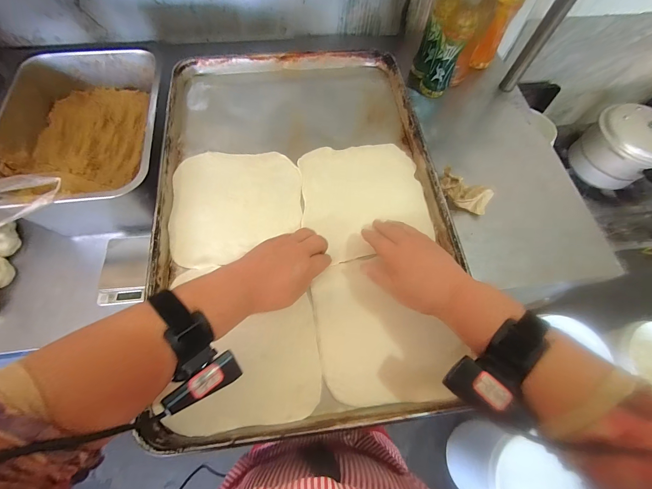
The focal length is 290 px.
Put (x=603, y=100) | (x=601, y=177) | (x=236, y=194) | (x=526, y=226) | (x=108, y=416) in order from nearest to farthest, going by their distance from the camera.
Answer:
(x=108, y=416) < (x=236, y=194) < (x=526, y=226) < (x=601, y=177) < (x=603, y=100)

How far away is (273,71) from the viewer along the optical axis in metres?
0.56

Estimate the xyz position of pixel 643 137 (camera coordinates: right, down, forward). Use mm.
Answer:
(1097, -368, 1014)

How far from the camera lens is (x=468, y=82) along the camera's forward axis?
0.84m

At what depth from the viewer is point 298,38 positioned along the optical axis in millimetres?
884

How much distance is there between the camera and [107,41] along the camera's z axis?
837mm

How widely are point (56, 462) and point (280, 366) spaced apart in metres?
0.20

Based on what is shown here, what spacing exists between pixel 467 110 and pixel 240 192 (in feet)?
2.50

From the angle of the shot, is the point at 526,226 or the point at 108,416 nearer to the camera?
the point at 108,416

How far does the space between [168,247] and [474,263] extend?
0.56 m

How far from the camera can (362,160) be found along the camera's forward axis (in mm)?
478

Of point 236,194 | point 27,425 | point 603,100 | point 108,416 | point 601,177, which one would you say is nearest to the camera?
point 27,425

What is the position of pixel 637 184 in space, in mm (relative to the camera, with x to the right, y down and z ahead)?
(1236, -237, 1164)

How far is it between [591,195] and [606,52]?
517 millimetres

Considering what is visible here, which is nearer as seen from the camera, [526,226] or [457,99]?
[526,226]

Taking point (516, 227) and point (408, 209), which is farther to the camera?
point (516, 227)

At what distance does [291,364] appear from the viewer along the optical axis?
351 millimetres

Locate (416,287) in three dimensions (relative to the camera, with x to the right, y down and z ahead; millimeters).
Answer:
(97, 46, 316)

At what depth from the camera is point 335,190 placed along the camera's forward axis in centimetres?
45.4

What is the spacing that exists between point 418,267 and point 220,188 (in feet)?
1.00

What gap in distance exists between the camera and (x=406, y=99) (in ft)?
1.66

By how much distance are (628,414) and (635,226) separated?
1.56 m

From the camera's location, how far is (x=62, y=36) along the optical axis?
80.3 cm
